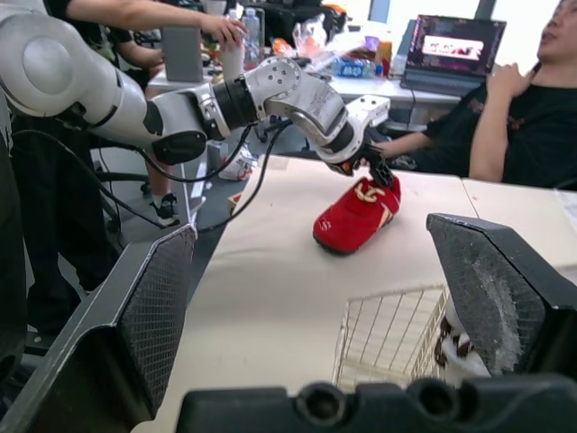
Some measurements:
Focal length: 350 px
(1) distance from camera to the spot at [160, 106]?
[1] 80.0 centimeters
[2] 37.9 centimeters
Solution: 2
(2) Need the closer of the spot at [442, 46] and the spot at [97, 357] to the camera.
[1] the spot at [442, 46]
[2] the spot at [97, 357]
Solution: 2
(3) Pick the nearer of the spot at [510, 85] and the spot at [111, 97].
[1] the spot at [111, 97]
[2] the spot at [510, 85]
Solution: 1
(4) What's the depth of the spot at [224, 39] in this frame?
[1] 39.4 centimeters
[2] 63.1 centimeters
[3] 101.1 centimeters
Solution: 3
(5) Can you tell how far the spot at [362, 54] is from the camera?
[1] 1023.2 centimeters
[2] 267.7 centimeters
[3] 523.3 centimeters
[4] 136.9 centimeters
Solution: 4
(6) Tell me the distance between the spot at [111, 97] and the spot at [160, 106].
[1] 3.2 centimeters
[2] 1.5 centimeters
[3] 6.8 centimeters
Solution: 3
